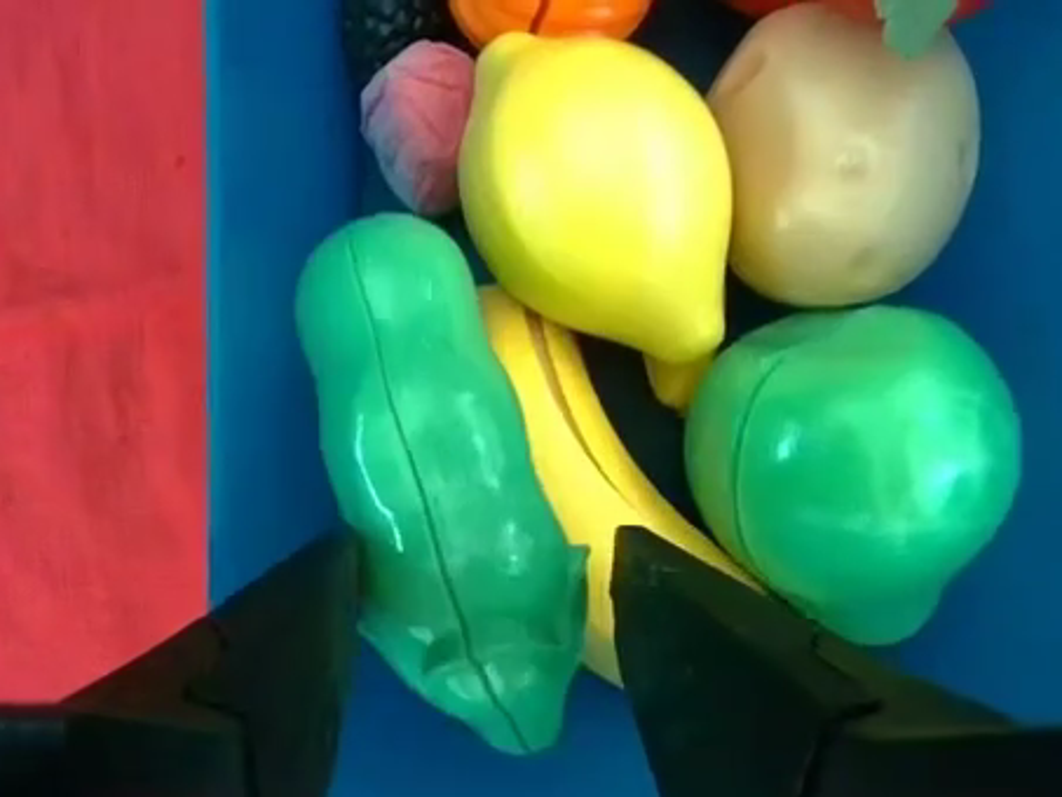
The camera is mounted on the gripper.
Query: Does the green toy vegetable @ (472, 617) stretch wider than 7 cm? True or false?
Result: False.
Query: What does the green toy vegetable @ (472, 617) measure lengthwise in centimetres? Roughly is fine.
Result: Roughly 8 cm.
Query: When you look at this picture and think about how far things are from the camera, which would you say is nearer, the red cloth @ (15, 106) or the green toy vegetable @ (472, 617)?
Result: The green toy vegetable.
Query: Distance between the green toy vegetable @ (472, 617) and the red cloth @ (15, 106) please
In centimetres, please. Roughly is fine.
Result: Roughly 16 cm.
